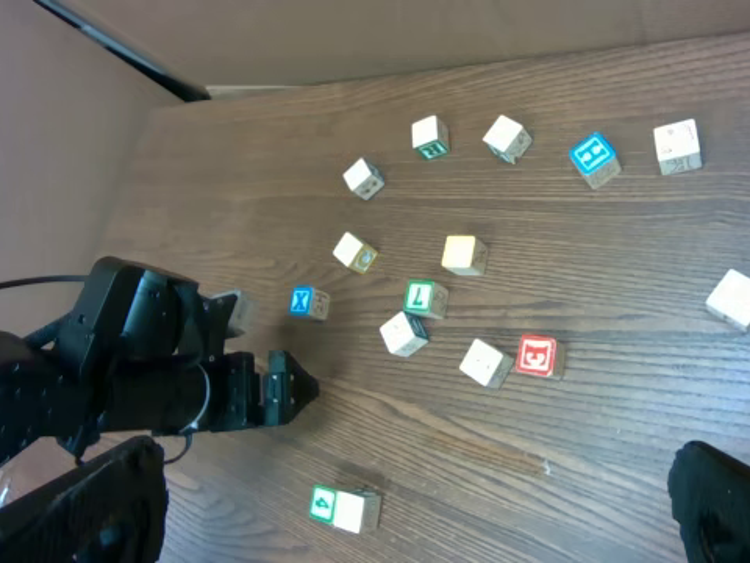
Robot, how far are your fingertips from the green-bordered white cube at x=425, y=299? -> roughly 38.0 cm
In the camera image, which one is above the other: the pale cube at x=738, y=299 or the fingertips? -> The pale cube at x=738, y=299.
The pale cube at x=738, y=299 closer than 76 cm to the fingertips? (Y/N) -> Y.
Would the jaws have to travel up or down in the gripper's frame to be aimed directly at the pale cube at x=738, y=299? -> Down.
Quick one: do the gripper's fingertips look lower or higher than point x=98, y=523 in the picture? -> Higher.
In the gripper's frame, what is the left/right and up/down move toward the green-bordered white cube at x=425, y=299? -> Left 0.6 cm, then down 14.3 cm.
